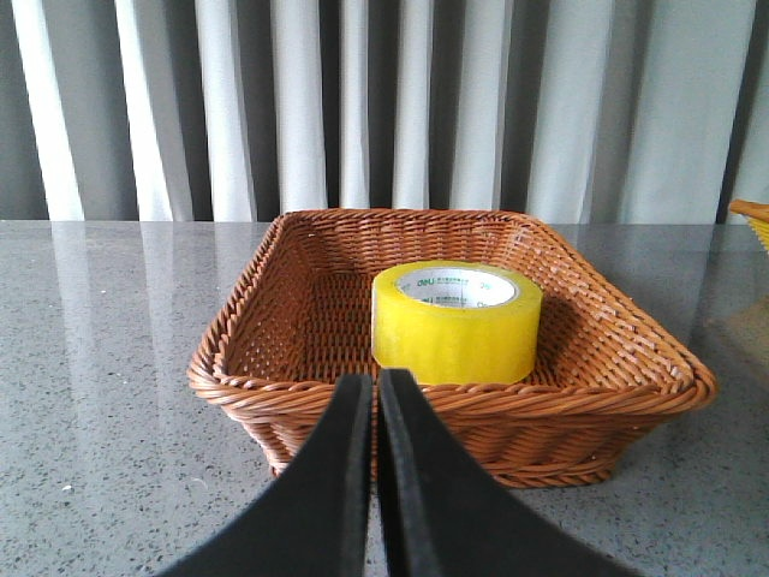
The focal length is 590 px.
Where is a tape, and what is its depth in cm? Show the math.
Location: (452, 321)
Edges: (371, 322), (537, 322)
Apparent span = 537 − 371 = 166 px
Actual span ≈ 10.5 cm
Distance = focal length × actual span / apparent span = 590 × 10.5 / 166 = 37.3 cm
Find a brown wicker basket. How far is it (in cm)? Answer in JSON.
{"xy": [609, 378], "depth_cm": 33.2}
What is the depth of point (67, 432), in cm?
33.8
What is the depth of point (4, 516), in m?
0.276
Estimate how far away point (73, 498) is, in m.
0.288
